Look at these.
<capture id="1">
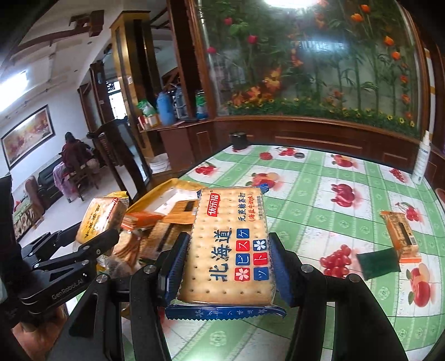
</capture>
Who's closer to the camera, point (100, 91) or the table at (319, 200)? table at (319, 200)
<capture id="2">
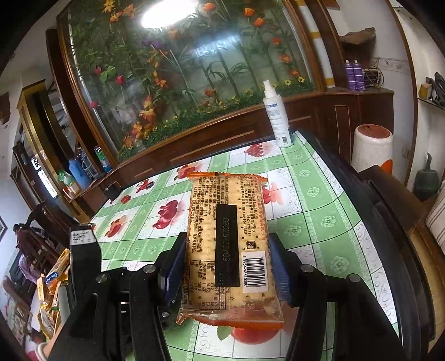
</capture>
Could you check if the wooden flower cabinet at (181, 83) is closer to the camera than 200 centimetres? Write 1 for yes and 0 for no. 1
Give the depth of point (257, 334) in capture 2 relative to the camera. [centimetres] 12.9
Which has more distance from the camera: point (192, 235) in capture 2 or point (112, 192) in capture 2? point (112, 192) in capture 2
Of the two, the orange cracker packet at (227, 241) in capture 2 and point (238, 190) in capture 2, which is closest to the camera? orange cracker packet at (227, 241) in capture 2
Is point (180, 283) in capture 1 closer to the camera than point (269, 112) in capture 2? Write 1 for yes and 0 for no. 1
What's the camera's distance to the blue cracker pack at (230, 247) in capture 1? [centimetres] 10.7
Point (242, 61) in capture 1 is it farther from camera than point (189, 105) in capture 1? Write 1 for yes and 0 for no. 0
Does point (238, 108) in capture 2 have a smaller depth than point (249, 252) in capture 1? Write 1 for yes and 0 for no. 0
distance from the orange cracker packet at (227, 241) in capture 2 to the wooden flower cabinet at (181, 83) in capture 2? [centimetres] 123.6
